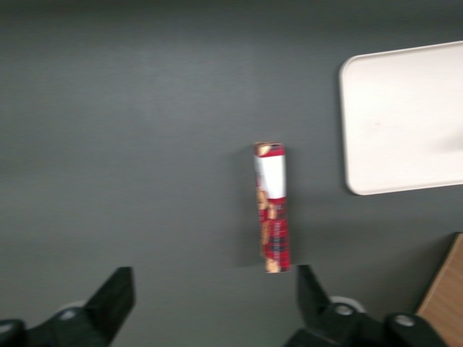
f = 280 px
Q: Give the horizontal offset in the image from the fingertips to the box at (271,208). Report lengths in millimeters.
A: right by 81
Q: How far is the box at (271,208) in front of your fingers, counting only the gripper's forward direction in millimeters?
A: 323
